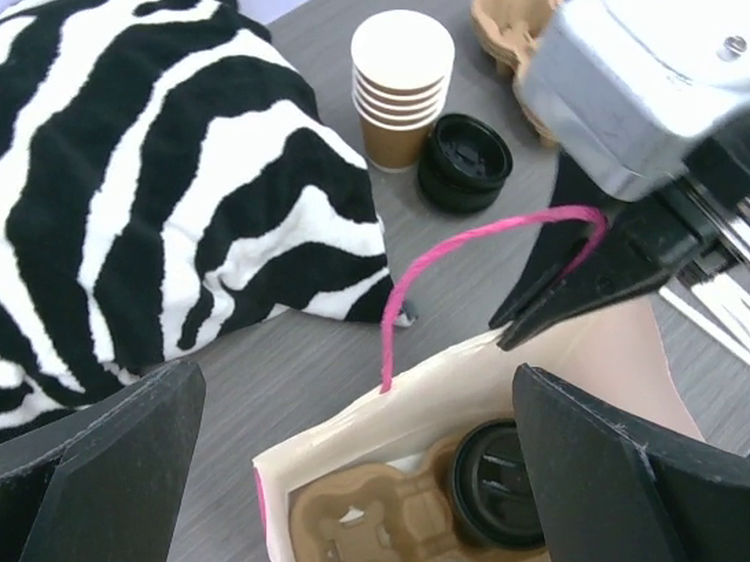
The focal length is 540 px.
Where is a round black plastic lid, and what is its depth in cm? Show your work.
Position in the image: (495, 504)
Edge pixels: (476, 429), (505, 547)
Size in the image = √((505 - 476)² + (547 - 429)²) = 122 px
Physical size ≈ 7.9 cm
Depth = focal length · physical size / size in the image = 540 · 7.9 / 122 = 35.0 cm
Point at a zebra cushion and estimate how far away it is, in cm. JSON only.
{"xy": [143, 190], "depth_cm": 39.5}
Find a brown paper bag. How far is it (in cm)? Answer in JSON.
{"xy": [607, 351], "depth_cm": 27.4}
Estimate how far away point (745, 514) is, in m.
0.060
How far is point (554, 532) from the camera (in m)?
0.120
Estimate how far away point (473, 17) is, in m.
0.600
